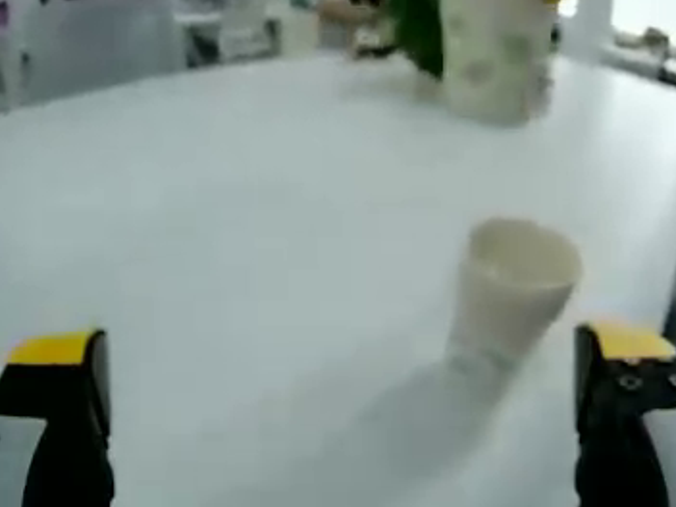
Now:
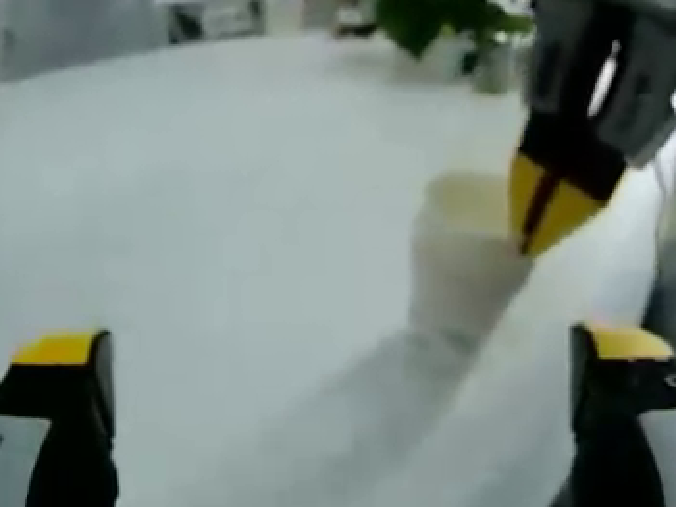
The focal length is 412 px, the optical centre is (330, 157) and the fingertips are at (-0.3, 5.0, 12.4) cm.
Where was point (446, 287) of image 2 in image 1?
[488, 311]
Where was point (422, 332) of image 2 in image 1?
[465, 355]
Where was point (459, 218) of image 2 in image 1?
[503, 250]
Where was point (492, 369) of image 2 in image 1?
[527, 392]
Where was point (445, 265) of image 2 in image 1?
[491, 288]
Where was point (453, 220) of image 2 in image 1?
[497, 251]
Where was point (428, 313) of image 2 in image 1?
[472, 335]
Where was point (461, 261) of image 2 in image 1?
[507, 285]
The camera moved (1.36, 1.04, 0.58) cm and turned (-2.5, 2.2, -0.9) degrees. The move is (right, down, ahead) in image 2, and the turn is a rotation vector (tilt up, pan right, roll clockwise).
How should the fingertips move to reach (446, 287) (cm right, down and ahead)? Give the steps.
In image 1: (488, 311)
Lens distortion: too large to triangulate
Depth by eye: about 20.1 cm
Right of the camera: about 6.0 cm
Down from the camera: about 6.7 cm
From the fingertips = (right, down, depth) - fingertips = (6.0, 6.7, 20.1) - (-0.3, 5.0, 12.4) = (6.3, 1.7, 7.7) cm
Between the fingers? no
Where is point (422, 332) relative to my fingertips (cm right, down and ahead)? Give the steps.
In image 1: (465, 355)
Lens distortion: too large to triangulate
Depth by eye: about 23.5 cm
Right of the camera: about 5.7 cm
Down from the camera: about 10.8 cm
From the fingertips = (right, down, depth) - fingertips = (5.7, 10.8, 23.5) - (-0.3, 5.0, 12.4) = (6.0, 5.8, 11.1) cm
Between the fingers? no
